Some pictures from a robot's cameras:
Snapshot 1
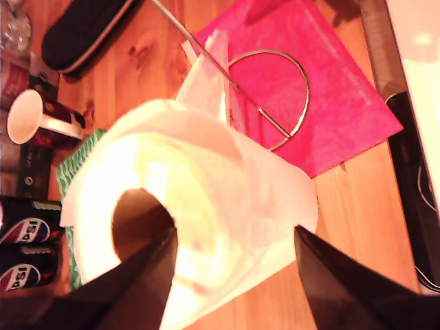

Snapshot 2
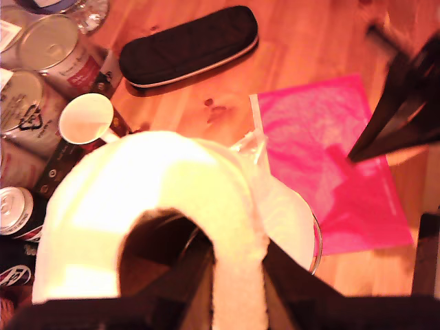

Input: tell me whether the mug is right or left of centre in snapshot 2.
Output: Left.
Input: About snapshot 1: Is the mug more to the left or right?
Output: Left.
